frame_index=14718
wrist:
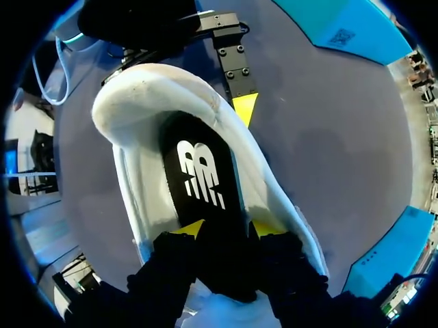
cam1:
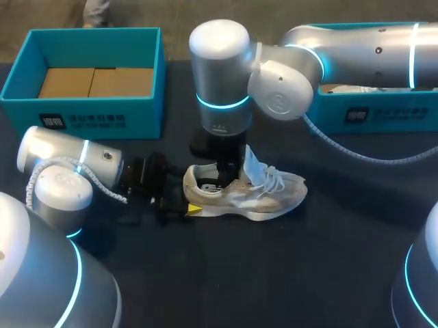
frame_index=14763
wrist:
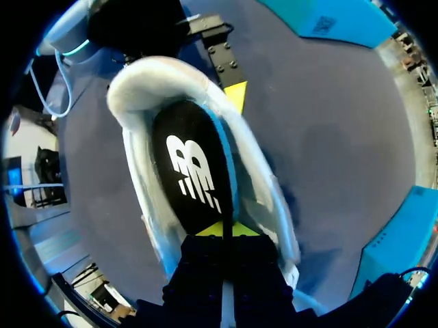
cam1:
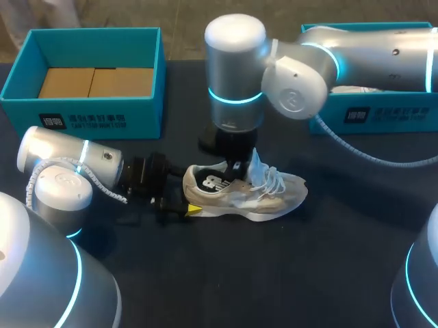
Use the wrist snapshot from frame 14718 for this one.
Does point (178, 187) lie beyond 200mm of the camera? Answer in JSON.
{"estimate": false}
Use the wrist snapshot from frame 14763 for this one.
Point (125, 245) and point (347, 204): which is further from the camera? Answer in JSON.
{"estimate": "point (125, 245)"}
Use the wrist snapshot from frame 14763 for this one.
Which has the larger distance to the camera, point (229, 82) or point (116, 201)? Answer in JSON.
{"estimate": "point (116, 201)"}
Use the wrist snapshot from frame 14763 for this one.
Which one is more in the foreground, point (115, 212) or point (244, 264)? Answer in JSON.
{"estimate": "point (244, 264)"}
